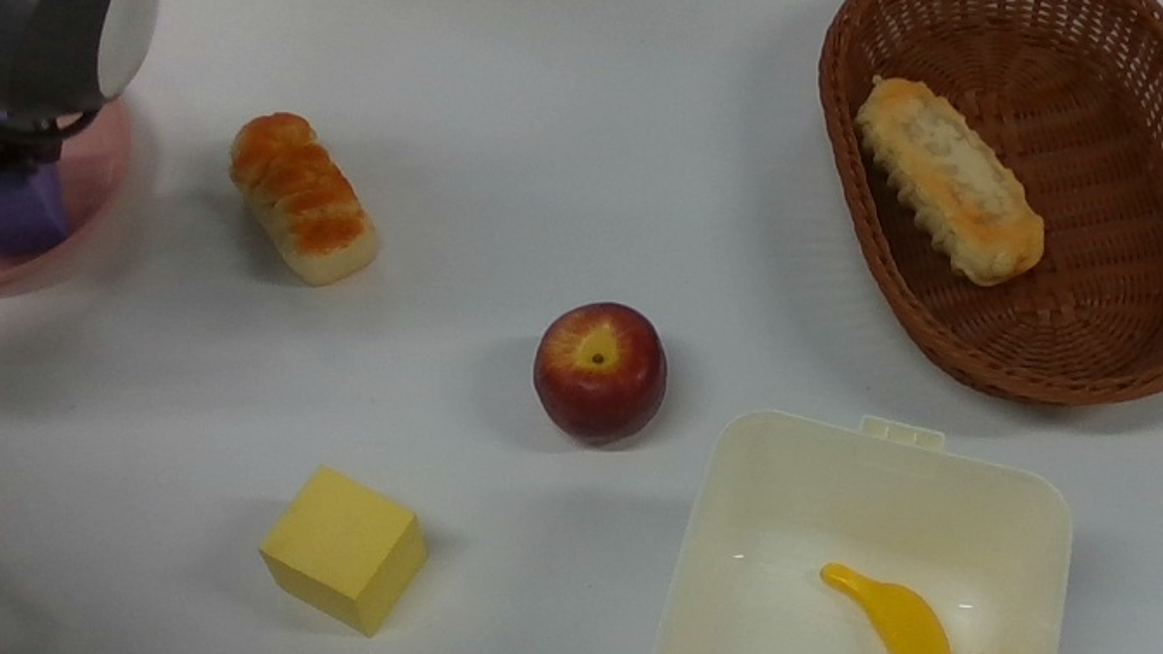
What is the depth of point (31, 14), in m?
0.613
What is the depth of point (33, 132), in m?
0.832
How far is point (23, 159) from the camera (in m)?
0.885
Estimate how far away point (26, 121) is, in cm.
83.1
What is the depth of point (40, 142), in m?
0.835
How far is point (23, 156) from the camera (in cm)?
88.0
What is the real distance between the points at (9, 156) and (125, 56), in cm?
27.6
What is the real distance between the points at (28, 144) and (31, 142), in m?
0.002
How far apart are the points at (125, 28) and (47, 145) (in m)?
0.223
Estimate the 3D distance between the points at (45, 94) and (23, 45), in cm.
2.6
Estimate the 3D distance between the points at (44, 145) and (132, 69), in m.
0.203
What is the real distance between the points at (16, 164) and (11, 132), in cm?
5.1
